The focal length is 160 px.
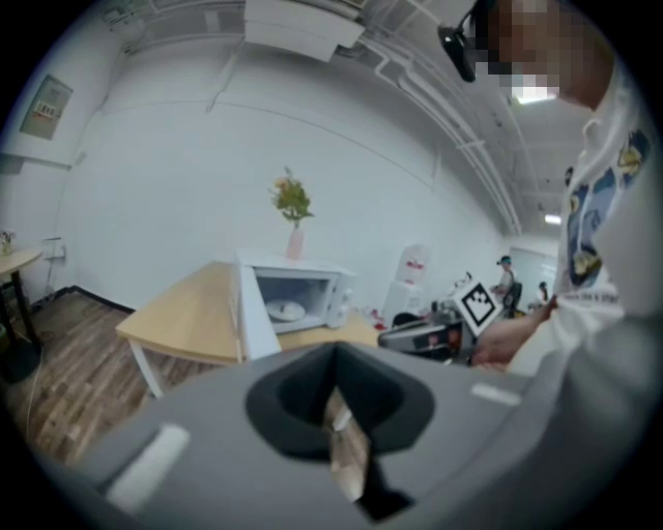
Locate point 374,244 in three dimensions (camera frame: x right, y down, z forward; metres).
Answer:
(0.444, -0.220, 1.605)

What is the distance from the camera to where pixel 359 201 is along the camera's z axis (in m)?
1.45

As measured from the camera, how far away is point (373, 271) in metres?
1.68

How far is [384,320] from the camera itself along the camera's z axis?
180.8cm

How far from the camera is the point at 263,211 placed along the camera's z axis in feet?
3.79

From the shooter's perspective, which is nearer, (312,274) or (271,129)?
(312,274)

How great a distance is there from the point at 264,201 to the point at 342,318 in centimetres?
107.0

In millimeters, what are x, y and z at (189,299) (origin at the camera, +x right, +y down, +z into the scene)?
(-604, 144, 514)

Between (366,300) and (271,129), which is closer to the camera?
(271,129)

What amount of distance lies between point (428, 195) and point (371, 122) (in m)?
1.15

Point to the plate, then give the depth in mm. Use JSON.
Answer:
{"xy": [285, 310], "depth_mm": 550}

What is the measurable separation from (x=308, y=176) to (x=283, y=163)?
23.9cm

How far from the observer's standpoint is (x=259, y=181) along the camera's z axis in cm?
109.6

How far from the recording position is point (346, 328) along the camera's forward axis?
2.178ft

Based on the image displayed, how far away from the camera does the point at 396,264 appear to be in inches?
70.21

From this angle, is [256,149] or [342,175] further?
[342,175]

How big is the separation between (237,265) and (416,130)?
2.54 m

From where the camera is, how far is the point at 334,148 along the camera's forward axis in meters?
1.25
